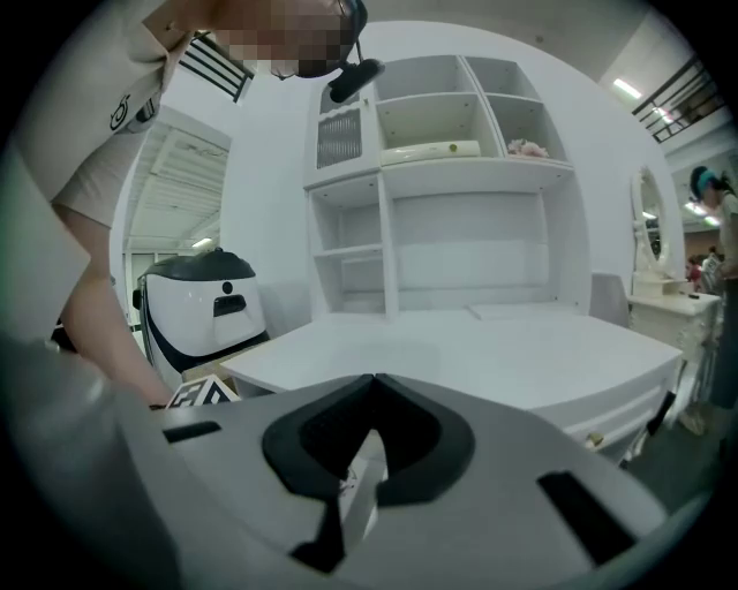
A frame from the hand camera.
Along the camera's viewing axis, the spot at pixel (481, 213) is 634mm out.
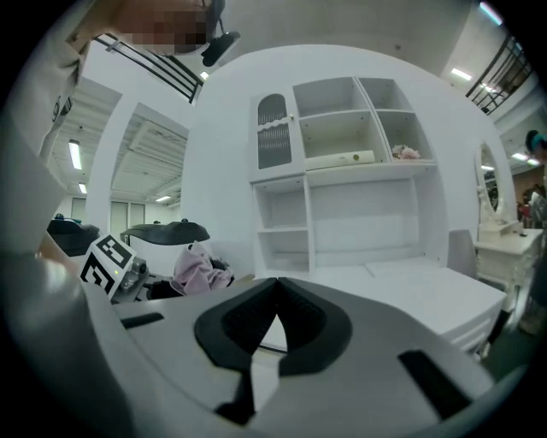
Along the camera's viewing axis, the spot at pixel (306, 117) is 575mm out.
